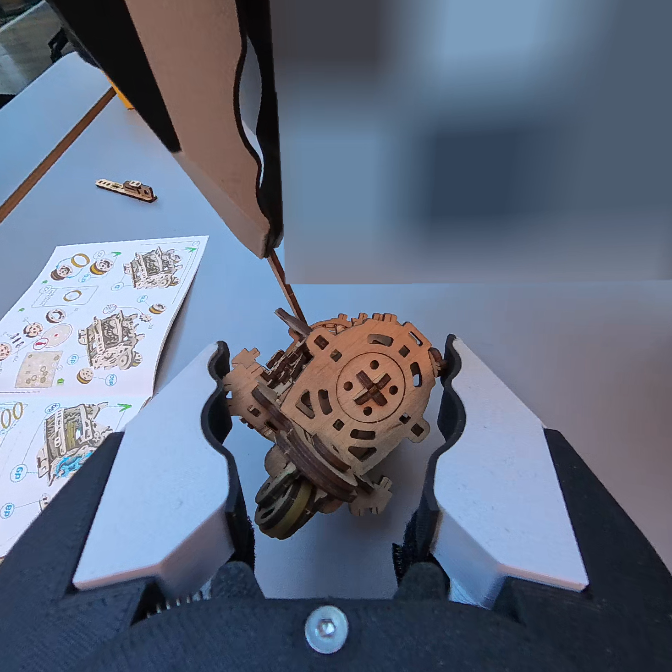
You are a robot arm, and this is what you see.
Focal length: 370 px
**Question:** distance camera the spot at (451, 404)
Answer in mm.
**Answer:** 99 mm.

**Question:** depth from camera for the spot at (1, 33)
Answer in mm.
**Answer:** 3888 mm.

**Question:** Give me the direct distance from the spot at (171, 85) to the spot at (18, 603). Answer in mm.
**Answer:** 113 mm.

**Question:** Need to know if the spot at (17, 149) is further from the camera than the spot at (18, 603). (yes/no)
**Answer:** Yes.

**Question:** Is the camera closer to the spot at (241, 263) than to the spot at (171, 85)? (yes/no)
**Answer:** No.

